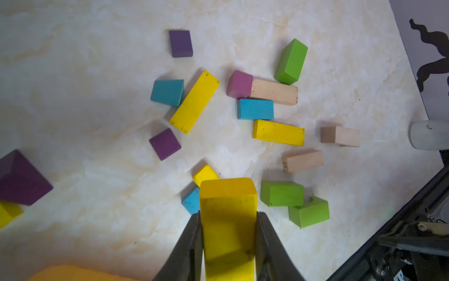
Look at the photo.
What's the horizontal offset of the teal block at (168, 93) from the tool tip in this view? Left by 77 mm.
Say whether I should move up or down, in my camera's view, to point at the teal block at (168, 93). Up.
Ignoring left-right and up-down, how far ahead of the fingers along the tool axis is the teal block at (168, 93)? About 147 mm.
